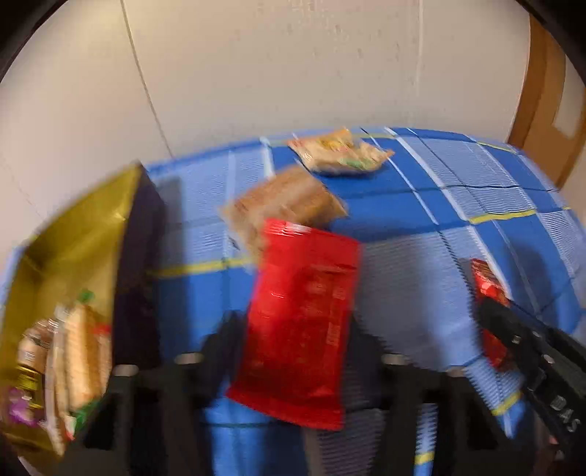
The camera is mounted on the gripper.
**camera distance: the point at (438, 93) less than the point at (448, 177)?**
No

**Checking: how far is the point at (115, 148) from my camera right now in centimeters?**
About 22.9 cm

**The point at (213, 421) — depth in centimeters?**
About 9.1 cm

